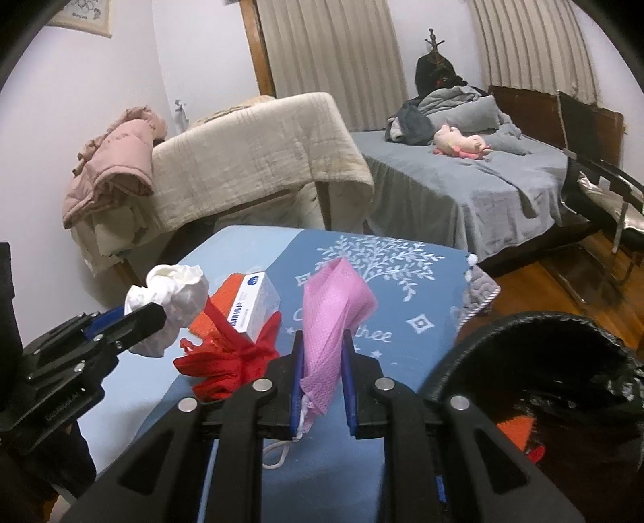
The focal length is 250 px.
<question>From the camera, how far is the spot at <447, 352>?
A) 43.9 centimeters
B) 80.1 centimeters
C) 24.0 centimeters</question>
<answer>C)</answer>
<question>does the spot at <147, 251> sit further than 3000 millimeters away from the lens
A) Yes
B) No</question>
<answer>B)</answer>
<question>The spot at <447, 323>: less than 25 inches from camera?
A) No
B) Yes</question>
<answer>B)</answer>
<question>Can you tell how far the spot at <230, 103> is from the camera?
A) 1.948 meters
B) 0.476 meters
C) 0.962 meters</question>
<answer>A)</answer>
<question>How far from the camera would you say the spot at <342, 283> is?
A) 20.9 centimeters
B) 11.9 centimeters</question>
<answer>B)</answer>
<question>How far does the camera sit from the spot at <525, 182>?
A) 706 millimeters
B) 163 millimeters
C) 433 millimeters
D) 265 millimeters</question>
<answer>A)</answer>
